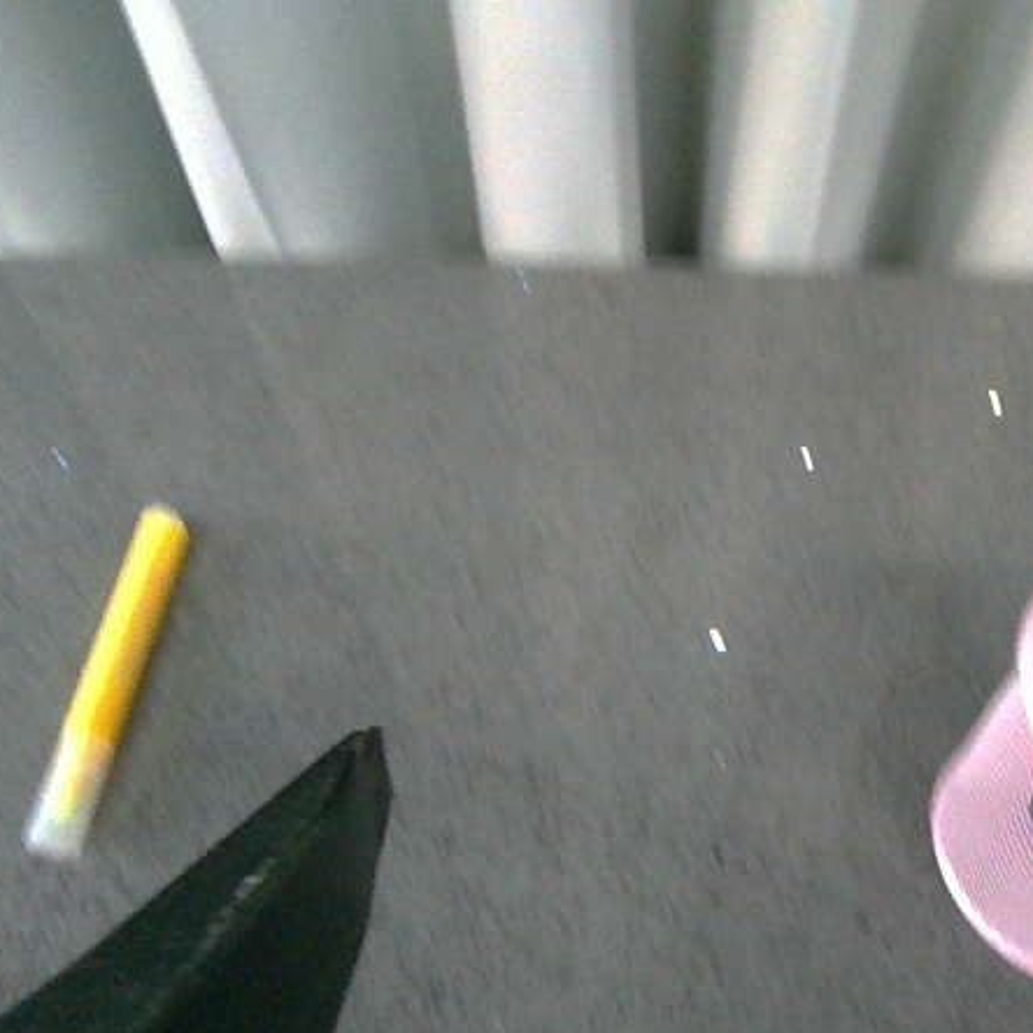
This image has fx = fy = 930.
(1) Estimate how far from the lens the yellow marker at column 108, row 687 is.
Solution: The depth of the yellow marker at column 108, row 687 is 31.0 centimetres.
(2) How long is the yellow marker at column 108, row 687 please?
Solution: Measured along its longest side, the yellow marker at column 108, row 687 is about 13.2 centimetres.
